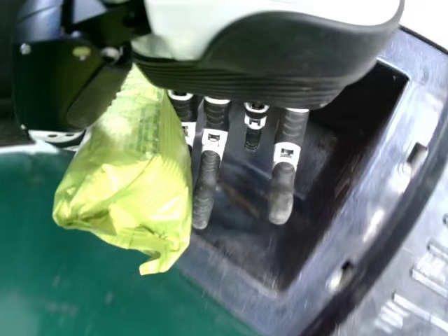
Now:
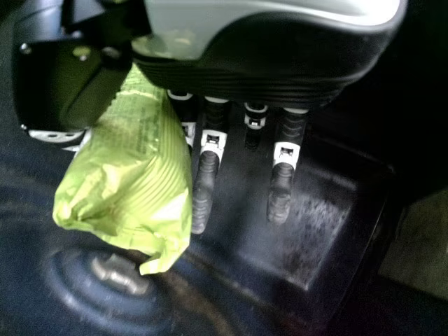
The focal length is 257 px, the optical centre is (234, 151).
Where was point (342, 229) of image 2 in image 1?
[327, 163]
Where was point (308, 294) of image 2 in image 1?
[303, 201]
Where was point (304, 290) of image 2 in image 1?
[301, 198]
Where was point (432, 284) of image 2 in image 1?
[337, 195]
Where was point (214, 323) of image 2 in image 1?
[250, 208]
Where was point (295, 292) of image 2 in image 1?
[296, 199]
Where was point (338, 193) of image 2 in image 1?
[327, 141]
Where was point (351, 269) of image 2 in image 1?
[328, 188]
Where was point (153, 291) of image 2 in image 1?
[222, 191]
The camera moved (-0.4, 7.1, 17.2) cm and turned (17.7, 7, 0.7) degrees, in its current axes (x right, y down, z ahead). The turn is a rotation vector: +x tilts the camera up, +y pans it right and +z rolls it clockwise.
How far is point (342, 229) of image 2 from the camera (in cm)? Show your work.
Same point in image 1: (327, 163)
Lens distortion: too large to triangulate
Estimated depth ≈ 25.5 cm
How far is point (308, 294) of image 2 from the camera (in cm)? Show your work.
Same point in image 1: (303, 201)
Lens distortion: too large to triangulate
Estimated depth ≈ 23.8 cm
